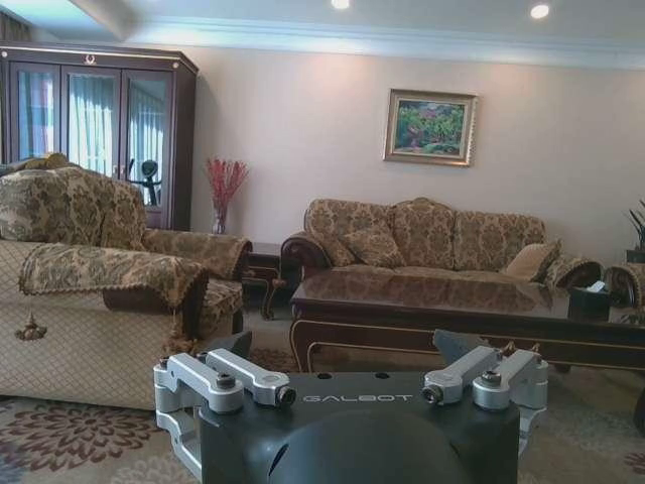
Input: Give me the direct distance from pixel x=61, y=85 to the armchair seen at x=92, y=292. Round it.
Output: ~284 cm
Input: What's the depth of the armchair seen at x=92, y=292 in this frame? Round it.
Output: ~137 cm
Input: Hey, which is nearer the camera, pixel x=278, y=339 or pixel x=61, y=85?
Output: Pixel x=278, y=339
